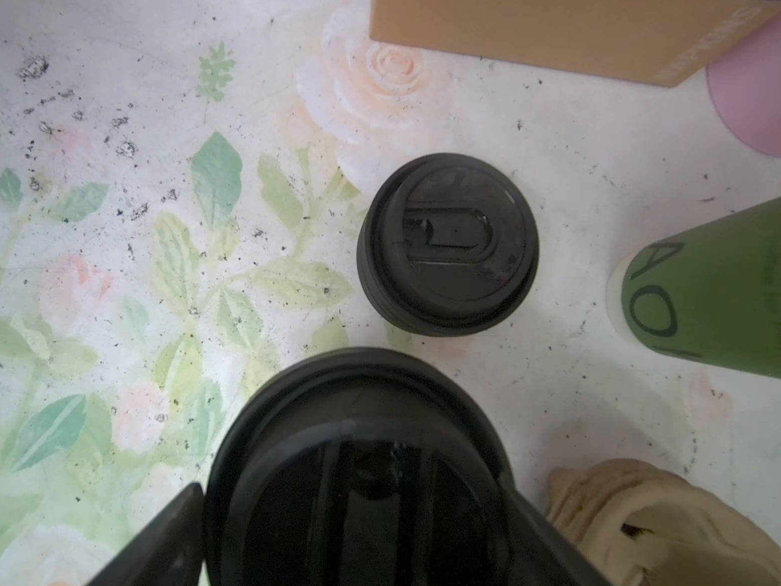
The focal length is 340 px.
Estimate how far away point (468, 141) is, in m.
0.214
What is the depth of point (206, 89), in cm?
20.6
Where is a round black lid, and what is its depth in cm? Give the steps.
Location: (449, 233)
Opposite edges: (448, 154), (448, 335)
Size in pixels = 335 - 154 = 181 px
True size ~ 8.4 cm
Distance = focal length * true size / size in pixels = 340 * 8.4 / 181 = 15.8 cm
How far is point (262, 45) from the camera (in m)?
0.209
